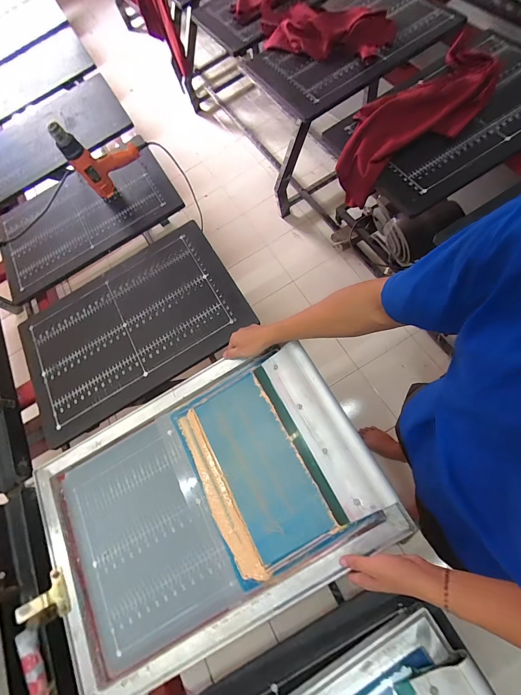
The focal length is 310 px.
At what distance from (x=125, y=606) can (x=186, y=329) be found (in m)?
0.596

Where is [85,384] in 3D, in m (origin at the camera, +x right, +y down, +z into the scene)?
(-0.455, 0.095, 0.796)

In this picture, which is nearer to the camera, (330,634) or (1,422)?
(330,634)

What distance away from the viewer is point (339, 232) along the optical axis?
165.5 cm

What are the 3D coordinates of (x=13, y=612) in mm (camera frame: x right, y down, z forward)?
(-489, 527, 607)

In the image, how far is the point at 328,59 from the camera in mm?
1026

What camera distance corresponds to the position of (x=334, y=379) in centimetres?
158.5

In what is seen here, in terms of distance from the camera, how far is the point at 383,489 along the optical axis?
546 mm

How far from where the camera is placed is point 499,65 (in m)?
0.843

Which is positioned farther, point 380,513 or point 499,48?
point 499,48

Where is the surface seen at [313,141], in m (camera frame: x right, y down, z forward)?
(0.338, -1.322, 1.966)

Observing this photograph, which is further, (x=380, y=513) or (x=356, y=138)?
(x=356, y=138)

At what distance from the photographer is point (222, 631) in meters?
0.543

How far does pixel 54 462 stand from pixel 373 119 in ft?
3.899

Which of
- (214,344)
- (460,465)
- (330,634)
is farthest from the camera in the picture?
(214,344)

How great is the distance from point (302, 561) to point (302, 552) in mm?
14

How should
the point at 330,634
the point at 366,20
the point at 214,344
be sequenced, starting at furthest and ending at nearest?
1. the point at 366,20
2. the point at 214,344
3. the point at 330,634

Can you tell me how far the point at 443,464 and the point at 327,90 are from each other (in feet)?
3.684

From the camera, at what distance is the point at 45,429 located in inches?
31.01

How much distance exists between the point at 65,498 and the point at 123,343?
0.383 metres

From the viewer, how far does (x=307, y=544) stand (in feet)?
1.912

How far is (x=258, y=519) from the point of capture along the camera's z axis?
615 mm

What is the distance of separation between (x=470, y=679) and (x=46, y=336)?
1.135m
